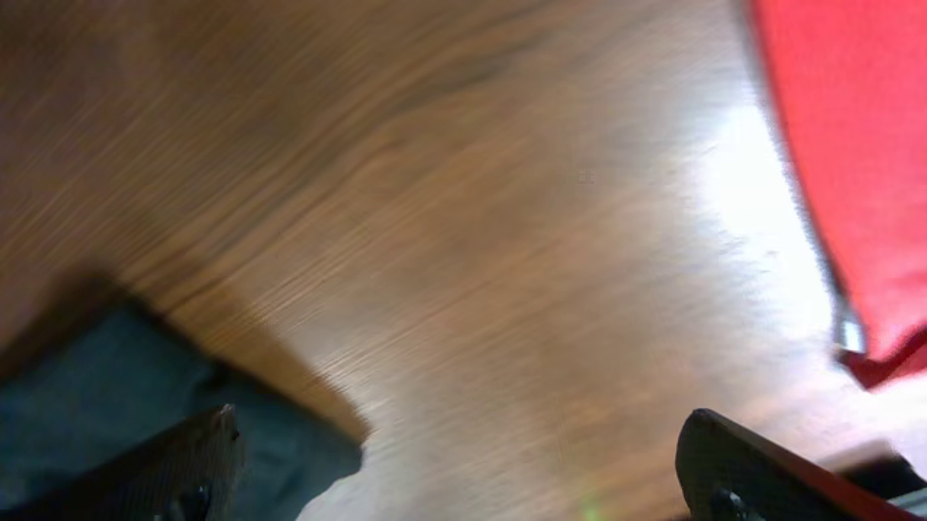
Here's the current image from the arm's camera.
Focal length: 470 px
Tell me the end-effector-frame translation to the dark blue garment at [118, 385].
Left 7.2 inches, down 3.6 inches, forward 4.9 inches.

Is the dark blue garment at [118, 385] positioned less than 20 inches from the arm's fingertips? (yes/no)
Yes.

